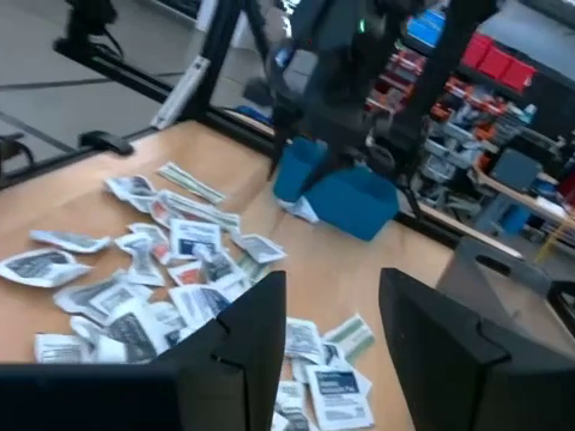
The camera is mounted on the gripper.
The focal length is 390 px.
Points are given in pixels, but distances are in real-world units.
1. Between pixel (85, 198) and pixel (439, 252), how far is it? No need to be exact.
About 54 centimeters.
2. Quick one: depth of pixel (48, 147)? No need to be exact.
About 191 centimeters.
3. Tell me which of pixel (439, 252) and pixel (140, 222) sits nearer to the lens.
Pixel (140, 222).
4. how far is it pixel (48, 147) to pixel (140, 222)
No need to be exact.
About 186 centimeters.
5. What's the depth to pixel (56, 356)? No need to be exact.
About 24 centimeters.
